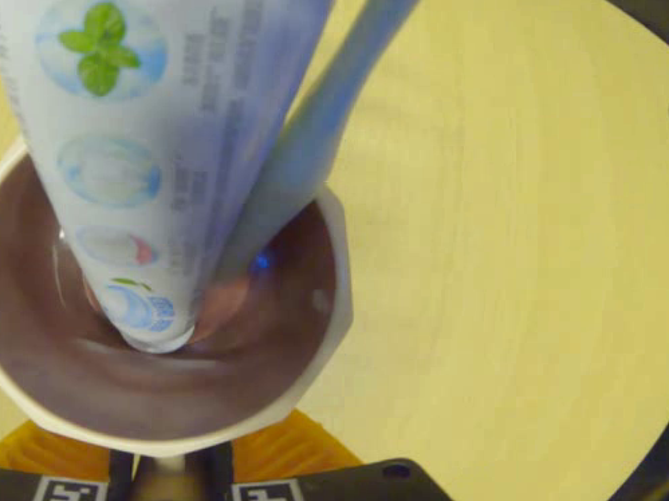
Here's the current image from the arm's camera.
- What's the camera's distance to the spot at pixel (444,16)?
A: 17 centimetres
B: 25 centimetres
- B
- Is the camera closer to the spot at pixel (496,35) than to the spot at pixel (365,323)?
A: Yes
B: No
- B
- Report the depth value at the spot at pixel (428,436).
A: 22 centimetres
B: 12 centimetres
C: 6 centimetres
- A
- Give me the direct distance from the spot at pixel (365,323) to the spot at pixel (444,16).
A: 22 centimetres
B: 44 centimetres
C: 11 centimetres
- A
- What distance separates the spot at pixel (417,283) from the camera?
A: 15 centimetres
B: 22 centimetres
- B
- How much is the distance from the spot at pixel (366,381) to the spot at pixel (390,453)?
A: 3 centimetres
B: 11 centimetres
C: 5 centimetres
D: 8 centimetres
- C
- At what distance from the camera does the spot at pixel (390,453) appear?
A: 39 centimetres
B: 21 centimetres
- B
